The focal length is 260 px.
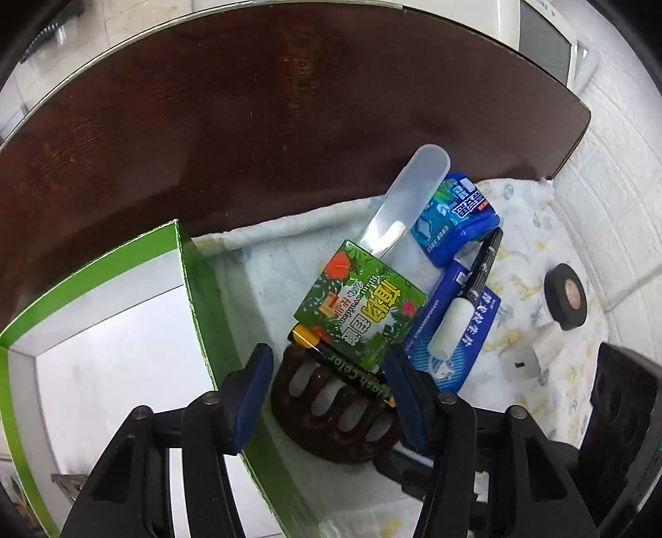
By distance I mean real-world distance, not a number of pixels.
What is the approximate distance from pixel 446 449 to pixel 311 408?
0.144 metres

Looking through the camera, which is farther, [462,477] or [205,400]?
[205,400]

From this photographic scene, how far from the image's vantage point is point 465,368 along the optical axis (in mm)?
187

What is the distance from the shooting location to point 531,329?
0.217m

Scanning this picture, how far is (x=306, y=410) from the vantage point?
172 mm

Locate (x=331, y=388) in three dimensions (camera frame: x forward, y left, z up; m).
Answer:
(0.185, -0.001, -0.086)

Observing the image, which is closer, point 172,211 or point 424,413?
point 424,413

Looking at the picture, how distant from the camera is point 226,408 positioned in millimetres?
72

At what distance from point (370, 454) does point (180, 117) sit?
270mm

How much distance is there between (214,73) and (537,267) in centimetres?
37.8

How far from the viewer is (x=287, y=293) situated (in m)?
0.225

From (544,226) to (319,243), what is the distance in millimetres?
310

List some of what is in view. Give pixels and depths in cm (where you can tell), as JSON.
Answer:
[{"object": "cloth", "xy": [538, 232], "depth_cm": 25.7}, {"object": "blue tub", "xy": [459, 219], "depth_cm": 20.9}, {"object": "green tray", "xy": [104, 323]}, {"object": "brown hair clip", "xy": [335, 410], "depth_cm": 17.2}, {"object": "clear tube", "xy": [406, 199]}, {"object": "green box", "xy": [360, 306]}]

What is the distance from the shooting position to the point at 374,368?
178 millimetres

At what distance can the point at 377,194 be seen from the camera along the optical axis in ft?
0.816

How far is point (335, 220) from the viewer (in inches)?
9.44

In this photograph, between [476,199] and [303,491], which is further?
[476,199]

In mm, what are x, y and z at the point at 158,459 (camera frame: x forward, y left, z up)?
(53, 56, -59)
